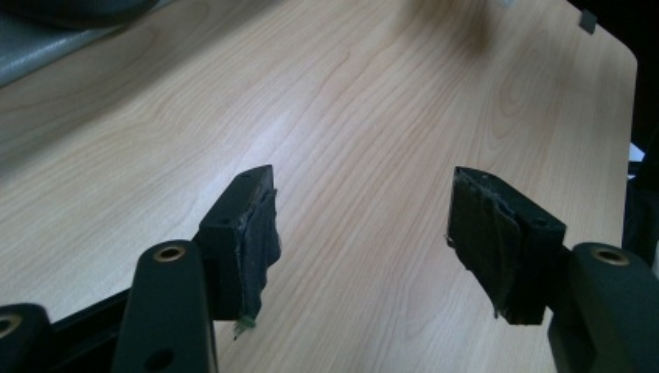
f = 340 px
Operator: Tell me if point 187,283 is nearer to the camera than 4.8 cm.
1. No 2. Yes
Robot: 1
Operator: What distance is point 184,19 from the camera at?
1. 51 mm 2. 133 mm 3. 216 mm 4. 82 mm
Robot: 3
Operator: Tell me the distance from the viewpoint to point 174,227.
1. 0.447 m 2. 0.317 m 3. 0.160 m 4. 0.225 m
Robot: 3
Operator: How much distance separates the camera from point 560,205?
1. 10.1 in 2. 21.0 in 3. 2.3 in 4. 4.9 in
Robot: 1
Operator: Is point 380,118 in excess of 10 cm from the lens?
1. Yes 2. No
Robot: 1
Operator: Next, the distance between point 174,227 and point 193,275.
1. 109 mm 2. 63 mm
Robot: 1
